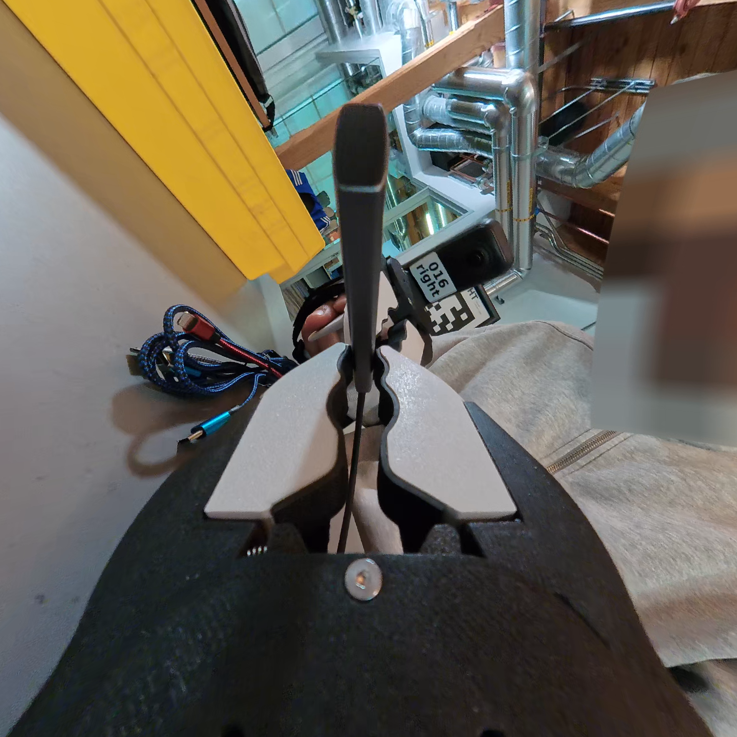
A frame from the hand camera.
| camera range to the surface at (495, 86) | 86 inches. |
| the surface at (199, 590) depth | 2 inches. |
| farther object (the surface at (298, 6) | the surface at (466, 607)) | The surface at (298, 6). |
